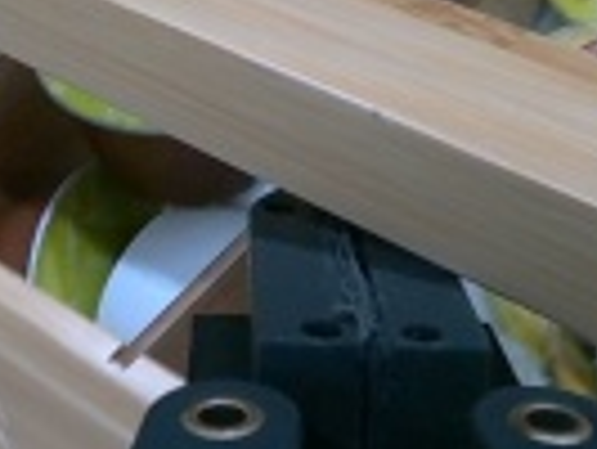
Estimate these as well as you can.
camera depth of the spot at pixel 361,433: 0.08 metres.
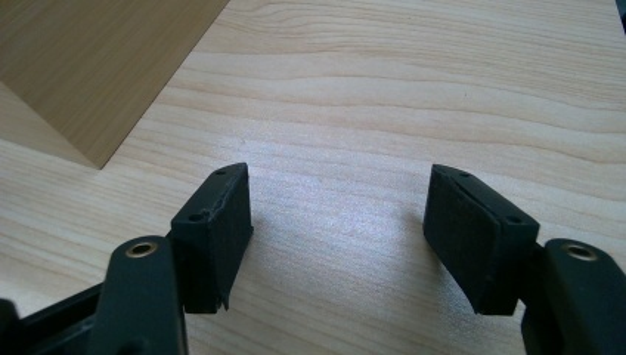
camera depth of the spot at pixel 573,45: 0.15 metres.
